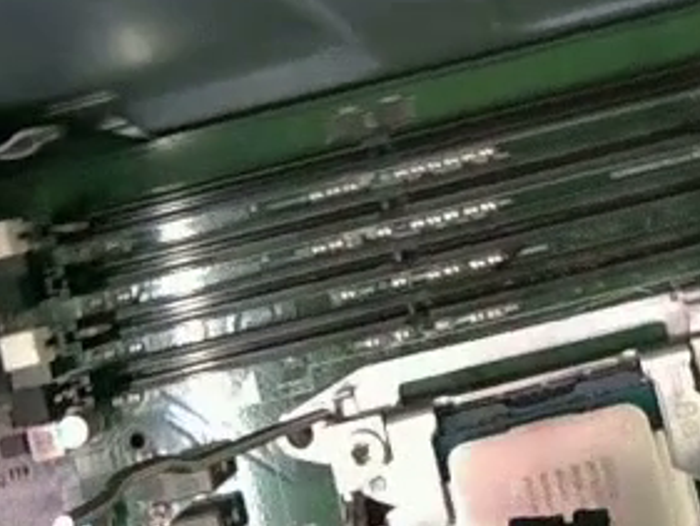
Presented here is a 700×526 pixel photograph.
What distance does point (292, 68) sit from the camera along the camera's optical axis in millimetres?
179

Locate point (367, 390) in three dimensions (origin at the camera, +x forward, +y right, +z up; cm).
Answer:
(19.4, 0.4, -2.4)

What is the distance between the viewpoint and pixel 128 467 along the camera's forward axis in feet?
0.673

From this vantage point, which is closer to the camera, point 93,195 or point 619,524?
point 619,524

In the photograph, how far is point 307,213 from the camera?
19.5cm

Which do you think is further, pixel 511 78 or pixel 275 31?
pixel 511 78

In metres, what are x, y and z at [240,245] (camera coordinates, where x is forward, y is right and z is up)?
(0.198, -0.021, 0.004)

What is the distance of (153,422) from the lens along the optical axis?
0.204 metres

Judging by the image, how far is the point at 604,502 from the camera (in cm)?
18.1

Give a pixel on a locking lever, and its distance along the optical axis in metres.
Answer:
(215, 454), 0.200 metres

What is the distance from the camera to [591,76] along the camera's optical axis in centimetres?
18.3

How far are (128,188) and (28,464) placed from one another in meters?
0.058

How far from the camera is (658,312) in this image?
0.183 meters

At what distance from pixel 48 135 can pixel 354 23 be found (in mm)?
66

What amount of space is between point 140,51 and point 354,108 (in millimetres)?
55

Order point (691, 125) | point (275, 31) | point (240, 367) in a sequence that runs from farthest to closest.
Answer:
point (240, 367) > point (691, 125) > point (275, 31)

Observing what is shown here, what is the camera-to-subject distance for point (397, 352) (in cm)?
19.4

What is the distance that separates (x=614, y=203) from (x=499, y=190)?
0.072ft
